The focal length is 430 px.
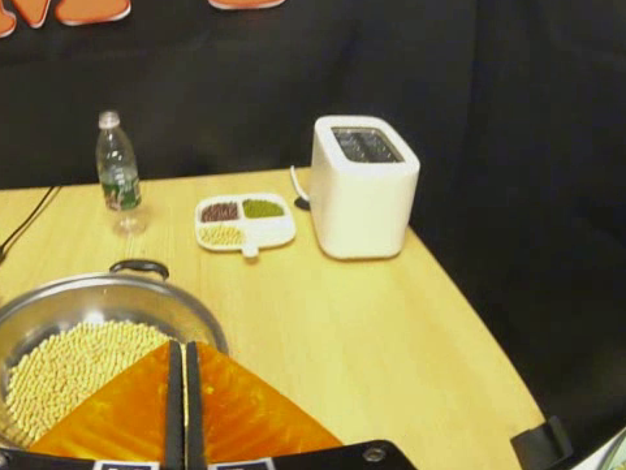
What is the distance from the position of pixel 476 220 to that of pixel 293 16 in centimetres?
69.6

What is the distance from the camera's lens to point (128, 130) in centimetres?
79.1

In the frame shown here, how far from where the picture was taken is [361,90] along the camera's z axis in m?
0.908

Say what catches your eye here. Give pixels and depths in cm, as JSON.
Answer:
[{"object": "light wooden table", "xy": [372, 345], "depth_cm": 47.5}, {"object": "round steel pot", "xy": [90, 348], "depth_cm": 40.3}]

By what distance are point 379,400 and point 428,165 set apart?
806 mm

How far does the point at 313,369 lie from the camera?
1.444ft

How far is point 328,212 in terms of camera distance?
0.587m

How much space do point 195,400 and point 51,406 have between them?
13.42 inches

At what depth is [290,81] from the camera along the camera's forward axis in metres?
0.846

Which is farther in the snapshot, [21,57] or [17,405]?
[21,57]

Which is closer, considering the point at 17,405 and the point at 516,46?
the point at 17,405

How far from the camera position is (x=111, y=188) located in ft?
1.864

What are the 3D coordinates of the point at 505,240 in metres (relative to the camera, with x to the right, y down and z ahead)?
(0.472, 0.034, 0.932)

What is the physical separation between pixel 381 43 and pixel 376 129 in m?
0.364

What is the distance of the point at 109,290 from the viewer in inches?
16.77

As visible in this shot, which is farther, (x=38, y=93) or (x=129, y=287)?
(x=38, y=93)

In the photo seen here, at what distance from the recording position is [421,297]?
549 mm

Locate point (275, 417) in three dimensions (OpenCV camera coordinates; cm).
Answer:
(-0.6, 5.7, 10.6)
